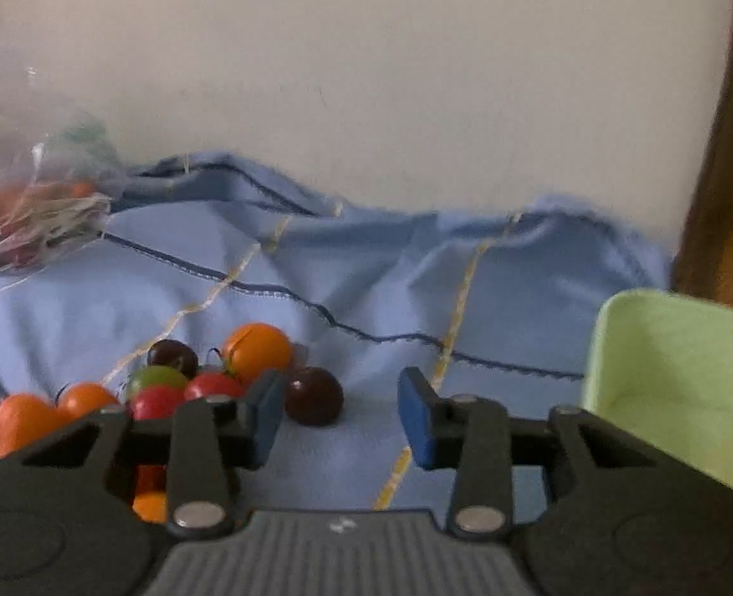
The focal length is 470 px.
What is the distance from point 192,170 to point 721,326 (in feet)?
1.275

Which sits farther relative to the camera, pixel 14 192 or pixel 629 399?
pixel 14 192

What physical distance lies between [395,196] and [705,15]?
0.257 metres

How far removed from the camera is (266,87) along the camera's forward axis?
1.059 ft

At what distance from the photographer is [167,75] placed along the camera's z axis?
13.31 inches

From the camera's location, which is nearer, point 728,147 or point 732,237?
point 728,147

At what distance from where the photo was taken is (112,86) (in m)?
0.359

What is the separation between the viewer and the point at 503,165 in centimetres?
30.4

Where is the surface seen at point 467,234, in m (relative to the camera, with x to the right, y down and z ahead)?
(0.070, -0.043, 0.322)

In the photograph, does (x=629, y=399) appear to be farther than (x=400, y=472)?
Yes

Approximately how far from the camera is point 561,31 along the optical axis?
23.7cm

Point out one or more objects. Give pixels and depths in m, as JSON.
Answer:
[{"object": "green tray", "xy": [669, 367], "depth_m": 0.199}, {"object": "blue cloth", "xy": [31, 303], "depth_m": 0.267}, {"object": "dark plum", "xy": [314, 396], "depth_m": 0.196}]

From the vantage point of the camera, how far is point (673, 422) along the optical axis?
193mm

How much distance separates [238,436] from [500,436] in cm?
5.1

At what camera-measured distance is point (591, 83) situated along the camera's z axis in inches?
9.84

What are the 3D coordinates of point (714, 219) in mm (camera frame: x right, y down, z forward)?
(234, -47, 252)

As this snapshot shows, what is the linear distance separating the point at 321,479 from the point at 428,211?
8.67 inches

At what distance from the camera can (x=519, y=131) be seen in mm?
285
